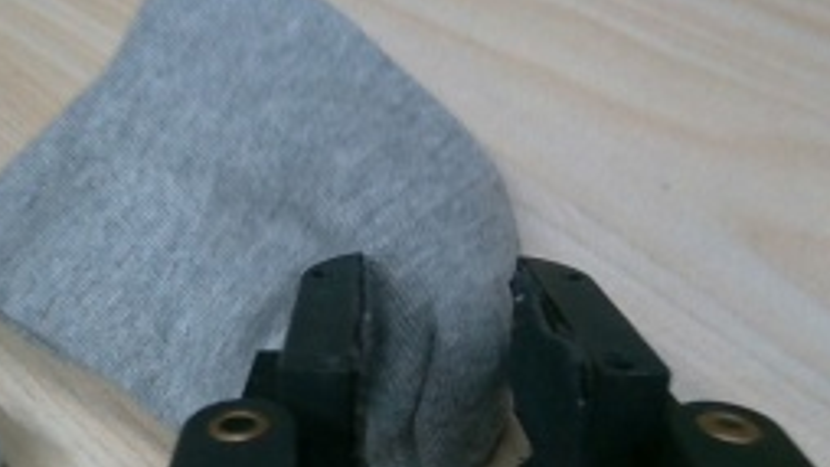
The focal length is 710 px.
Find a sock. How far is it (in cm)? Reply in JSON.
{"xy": [256, 155], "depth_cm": 11.4}
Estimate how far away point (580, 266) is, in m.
0.126
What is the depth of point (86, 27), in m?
0.165
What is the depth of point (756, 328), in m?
0.118
